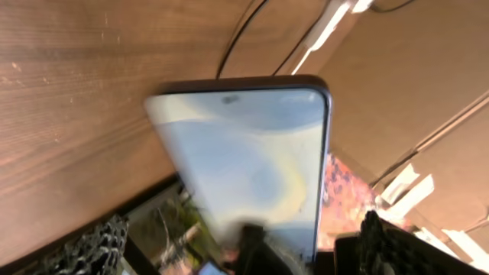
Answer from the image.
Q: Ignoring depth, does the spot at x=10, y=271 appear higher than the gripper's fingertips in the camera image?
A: No.
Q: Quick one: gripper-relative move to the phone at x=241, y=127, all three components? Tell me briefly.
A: 1 mm to the left, 27 mm up and 34 mm forward, relative to the hand.
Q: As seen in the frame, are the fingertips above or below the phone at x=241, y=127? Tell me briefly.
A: In the frame, the fingertips are below the phone at x=241, y=127.
